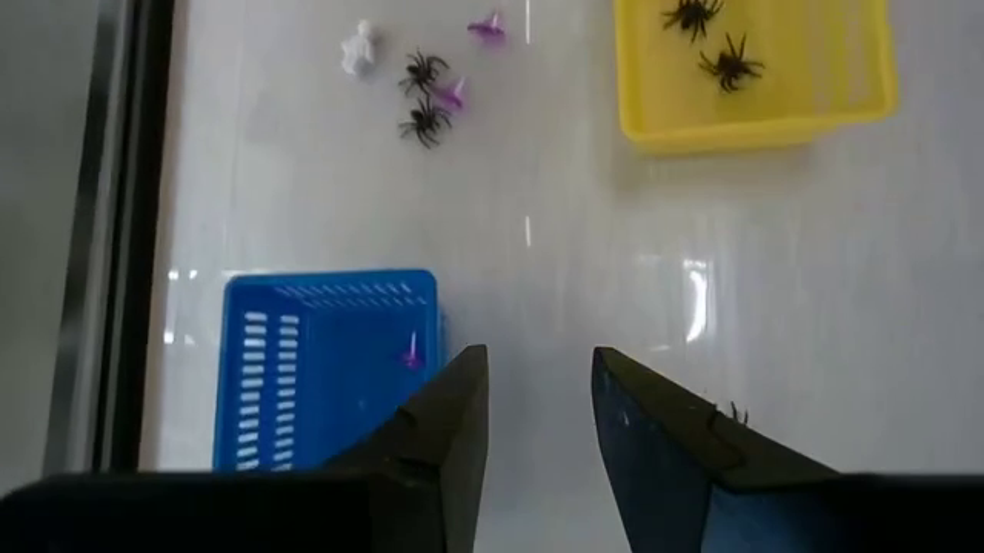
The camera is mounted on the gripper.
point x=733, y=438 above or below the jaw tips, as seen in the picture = below
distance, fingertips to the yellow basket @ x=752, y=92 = 23.7 centimeters
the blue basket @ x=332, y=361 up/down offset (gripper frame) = 9.0 centimeters down
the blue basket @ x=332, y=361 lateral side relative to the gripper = left
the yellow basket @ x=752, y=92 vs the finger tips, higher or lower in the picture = higher
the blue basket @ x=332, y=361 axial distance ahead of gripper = 16.5 centimeters
